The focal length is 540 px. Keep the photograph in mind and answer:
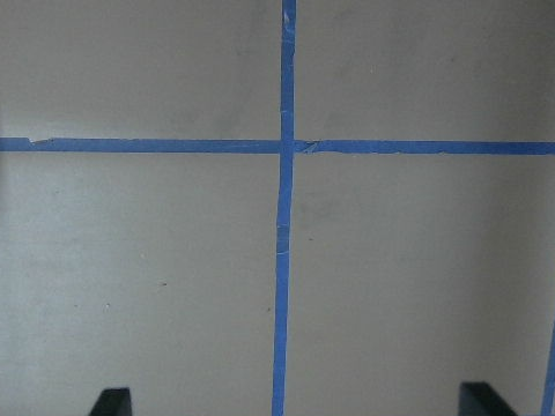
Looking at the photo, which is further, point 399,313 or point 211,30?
point 399,313

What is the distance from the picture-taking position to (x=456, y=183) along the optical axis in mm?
435

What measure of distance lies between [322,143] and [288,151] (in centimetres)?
2.7

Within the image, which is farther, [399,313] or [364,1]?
[399,313]

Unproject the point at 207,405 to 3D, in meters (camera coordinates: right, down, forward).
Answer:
(-0.059, 0.166, 0.452)

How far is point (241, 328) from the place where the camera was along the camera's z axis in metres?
0.44

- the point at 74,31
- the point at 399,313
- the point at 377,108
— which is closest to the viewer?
the point at 74,31

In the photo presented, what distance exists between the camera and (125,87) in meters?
0.39

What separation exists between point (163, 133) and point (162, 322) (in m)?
0.15

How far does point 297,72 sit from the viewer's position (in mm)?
403

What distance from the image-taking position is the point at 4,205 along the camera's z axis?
15.73 inches

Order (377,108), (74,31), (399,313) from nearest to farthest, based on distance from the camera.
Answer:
1. (74,31)
2. (377,108)
3. (399,313)

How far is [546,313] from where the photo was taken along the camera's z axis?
467 mm

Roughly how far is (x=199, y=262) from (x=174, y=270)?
0.02 metres

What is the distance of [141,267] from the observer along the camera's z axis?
42.2cm

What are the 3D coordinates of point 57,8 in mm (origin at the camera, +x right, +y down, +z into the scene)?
(-157, -142, 375)

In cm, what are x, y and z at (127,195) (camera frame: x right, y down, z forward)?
(-11.5, -0.9, 40.9)

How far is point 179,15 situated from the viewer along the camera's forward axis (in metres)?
0.39

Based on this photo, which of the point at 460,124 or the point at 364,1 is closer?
the point at 364,1

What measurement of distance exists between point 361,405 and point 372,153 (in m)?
0.22

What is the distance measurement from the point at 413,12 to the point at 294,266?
214 millimetres

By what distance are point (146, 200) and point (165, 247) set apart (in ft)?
0.13

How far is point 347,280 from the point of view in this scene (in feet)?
1.45
